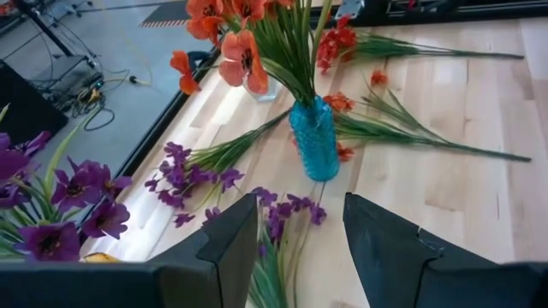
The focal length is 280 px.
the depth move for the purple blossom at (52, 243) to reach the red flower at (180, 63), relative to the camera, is farther
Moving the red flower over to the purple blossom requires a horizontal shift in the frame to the left.
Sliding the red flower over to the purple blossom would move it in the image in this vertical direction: down.
